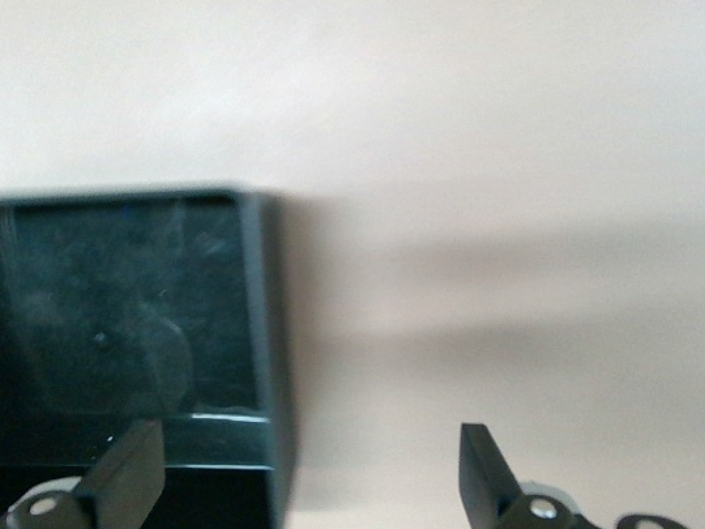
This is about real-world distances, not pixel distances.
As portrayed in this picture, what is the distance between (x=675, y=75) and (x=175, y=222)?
346 millimetres

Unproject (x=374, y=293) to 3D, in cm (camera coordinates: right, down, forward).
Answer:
(1.5, 2.1, 36.9)

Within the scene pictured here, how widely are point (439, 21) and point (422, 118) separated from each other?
63 mm

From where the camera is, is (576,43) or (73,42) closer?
(576,43)

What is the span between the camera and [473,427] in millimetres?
144

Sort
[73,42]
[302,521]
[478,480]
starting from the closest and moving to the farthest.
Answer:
[478,480] → [73,42] → [302,521]

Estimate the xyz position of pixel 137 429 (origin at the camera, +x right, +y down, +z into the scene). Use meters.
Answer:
(-0.060, 0.046, 0.141)

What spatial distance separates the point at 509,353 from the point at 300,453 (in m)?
0.18

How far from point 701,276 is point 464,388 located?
181mm

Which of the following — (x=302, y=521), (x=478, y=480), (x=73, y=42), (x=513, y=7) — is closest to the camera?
(x=478, y=480)

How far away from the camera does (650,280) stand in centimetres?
35.0

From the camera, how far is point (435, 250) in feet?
1.18

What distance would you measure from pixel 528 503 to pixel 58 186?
386 millimetres

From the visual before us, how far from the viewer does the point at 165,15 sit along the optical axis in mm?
343

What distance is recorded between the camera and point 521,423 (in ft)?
1.24

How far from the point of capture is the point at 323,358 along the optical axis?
38.1cm

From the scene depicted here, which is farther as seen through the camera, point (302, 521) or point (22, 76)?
point (302, 521)

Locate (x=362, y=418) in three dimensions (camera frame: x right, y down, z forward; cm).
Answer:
(0.7, 11.7, 38.8)

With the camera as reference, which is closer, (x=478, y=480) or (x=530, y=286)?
(x=478, y=480)

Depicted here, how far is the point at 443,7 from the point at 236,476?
0.36 m

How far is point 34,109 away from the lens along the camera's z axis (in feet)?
1.19

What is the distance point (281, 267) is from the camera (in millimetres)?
365

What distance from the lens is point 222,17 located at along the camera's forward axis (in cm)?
34.0
